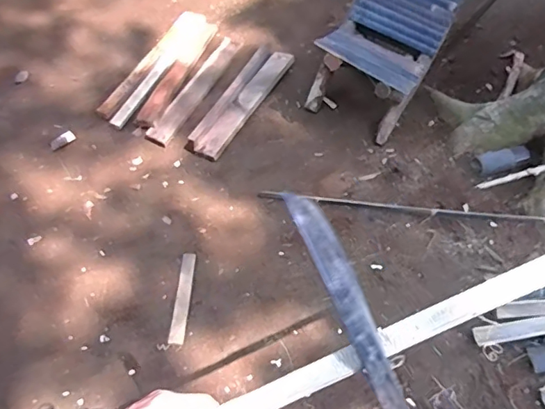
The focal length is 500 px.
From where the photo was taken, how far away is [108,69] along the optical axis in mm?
2273

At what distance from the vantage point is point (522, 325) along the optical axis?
1585 mm

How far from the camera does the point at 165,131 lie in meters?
2.087

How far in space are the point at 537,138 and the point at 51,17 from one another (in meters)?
2.350

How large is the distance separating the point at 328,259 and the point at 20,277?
155.2cm

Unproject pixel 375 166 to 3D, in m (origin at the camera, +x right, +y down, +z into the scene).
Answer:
(0.427, -0.158, 2.067)

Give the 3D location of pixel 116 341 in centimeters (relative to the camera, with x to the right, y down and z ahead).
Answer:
(-49.1, 43.2, 157.4)

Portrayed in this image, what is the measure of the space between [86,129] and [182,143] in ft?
1.388

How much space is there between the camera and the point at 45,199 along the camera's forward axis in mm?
1870

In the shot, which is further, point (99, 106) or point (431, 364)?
point (99, 106)

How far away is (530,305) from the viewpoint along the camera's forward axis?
160.9 cm

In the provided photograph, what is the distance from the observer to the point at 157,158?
202.0 cm

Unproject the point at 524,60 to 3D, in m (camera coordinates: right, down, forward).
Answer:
(1.258, -0.716, 2.469)

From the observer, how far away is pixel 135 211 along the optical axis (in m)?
1.867

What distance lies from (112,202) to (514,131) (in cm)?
163.0

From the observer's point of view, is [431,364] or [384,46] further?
[384,46]

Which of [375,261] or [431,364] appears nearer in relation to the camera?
[431,364]

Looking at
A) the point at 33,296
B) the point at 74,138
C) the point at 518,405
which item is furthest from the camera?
the point at 74,138

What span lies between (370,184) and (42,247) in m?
1.250

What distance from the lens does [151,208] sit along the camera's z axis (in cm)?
188.1

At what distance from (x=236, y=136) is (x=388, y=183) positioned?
66.1 centimetres

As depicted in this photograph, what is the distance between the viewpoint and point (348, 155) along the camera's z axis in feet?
6.862

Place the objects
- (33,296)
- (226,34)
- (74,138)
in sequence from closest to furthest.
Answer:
(33,296) → (74,138) → (226,34)
